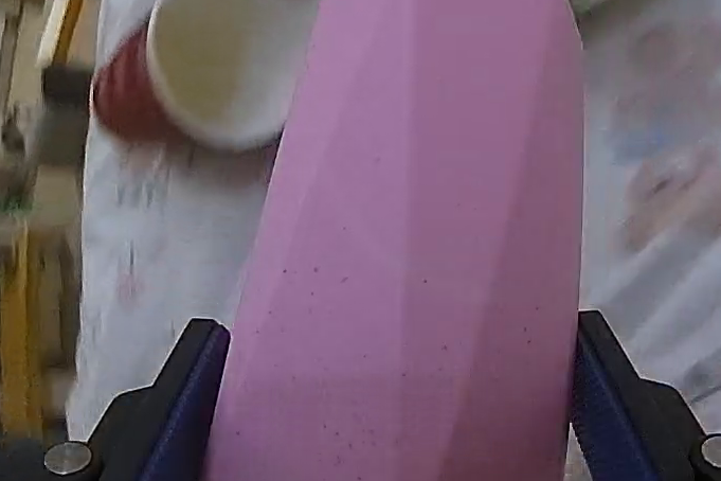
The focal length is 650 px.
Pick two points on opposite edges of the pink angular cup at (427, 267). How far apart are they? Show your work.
True size: about 5.2 cm
Opposite edges: (257, 234), (578, 298)
Size in the image = sqrt((578 - 257)^2 + (298 - 234)^2) = 327 px
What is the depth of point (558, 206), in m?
0.100
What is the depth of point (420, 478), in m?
0.083
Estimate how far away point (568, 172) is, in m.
0.101
